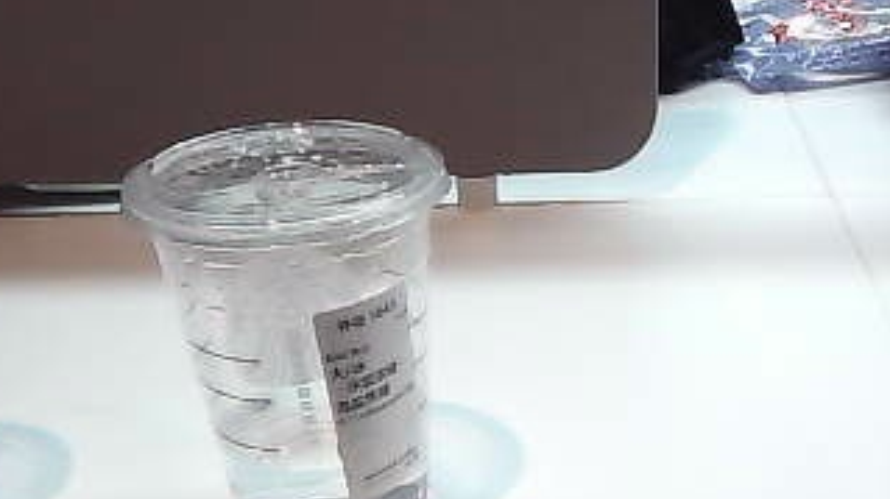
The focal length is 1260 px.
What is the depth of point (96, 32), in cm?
67.3
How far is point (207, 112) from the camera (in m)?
0.697
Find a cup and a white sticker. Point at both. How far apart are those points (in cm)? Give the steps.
Cup: at (288, 227), depth ≈ 35.5 cm
White sticker: at (361, 338), depth ≈ 38.0 cm
Offset across the image ≈ 3.3 cm
Depth offset = 38.0 - 35.5 = 2.5 cm
Straight-line distance = √(offset across the image² + depth offset²) = √(3.3² + 2.5²) = 4.1 cm
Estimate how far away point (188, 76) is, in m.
0.686
